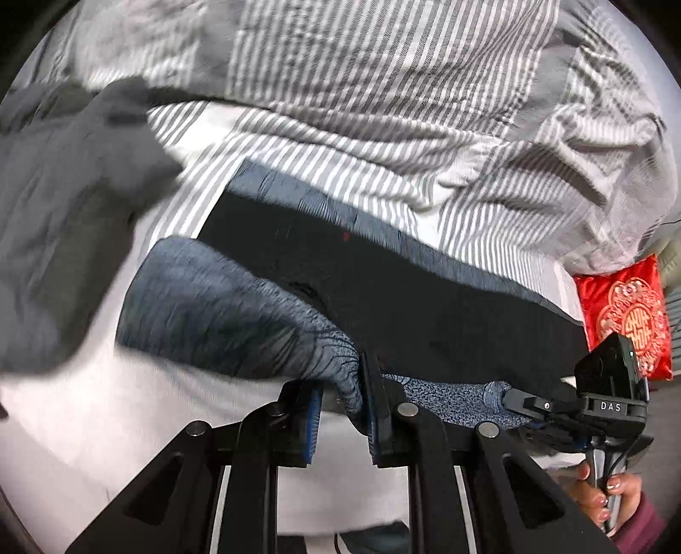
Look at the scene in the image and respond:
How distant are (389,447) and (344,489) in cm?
19.2

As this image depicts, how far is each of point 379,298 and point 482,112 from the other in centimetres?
30.6

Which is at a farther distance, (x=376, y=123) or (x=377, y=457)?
(x=376, y=123)

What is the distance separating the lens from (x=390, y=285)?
28.5 cm

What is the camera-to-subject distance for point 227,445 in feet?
0.211

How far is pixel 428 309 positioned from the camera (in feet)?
0.979

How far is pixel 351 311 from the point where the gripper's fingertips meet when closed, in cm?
12.5

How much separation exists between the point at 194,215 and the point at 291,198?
0.331 feet

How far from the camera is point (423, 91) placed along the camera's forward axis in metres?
0.254

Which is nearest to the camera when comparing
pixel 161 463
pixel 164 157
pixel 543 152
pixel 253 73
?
pixel 161 463

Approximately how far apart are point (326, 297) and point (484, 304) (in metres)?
0.236

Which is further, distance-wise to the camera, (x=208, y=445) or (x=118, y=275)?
(x=118, y=275)

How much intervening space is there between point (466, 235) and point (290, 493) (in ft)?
1.344

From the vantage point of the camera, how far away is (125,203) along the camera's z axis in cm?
15.3

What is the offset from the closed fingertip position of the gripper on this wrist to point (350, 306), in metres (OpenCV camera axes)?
(0.008, -0.019, 0.124)

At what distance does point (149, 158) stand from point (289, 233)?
154 millimetres

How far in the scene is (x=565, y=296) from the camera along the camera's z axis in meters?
0.480

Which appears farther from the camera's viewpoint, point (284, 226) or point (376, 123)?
point (376, 123)

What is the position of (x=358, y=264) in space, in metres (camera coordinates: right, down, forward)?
(0.016, -0.027, 0.273)

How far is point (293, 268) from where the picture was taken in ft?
0.792

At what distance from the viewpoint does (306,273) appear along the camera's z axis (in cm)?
24.5

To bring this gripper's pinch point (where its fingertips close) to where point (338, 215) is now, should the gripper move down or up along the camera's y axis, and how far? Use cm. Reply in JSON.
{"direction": "up", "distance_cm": 11.6}

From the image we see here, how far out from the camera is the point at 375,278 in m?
0.278

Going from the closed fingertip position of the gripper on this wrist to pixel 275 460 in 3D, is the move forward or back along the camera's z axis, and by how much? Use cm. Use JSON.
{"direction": "back", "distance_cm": 6.7}

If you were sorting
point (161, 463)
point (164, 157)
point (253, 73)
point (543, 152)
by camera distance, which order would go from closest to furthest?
point (161, 463)
point (164, 157)
point (253, 73)
point (543, 152)

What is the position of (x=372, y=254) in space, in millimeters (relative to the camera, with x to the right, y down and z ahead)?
(33, -39, 285)

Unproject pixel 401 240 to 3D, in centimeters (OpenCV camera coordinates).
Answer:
(7.2, -6.1, 31.6)
